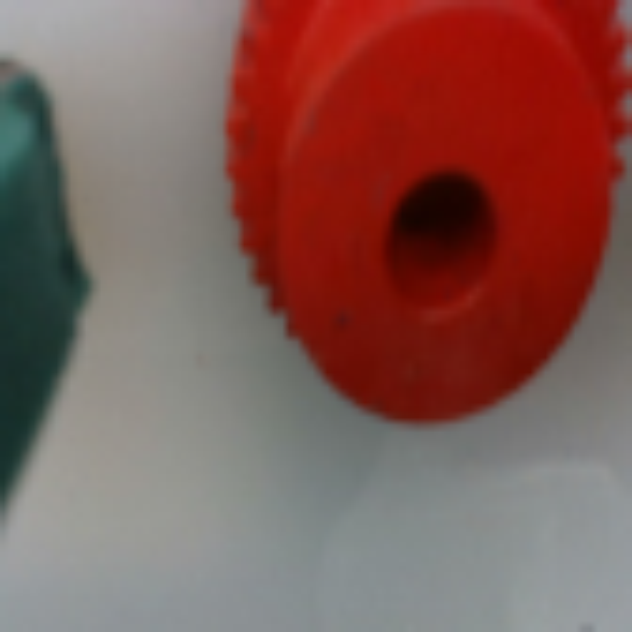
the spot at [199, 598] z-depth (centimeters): 28.6
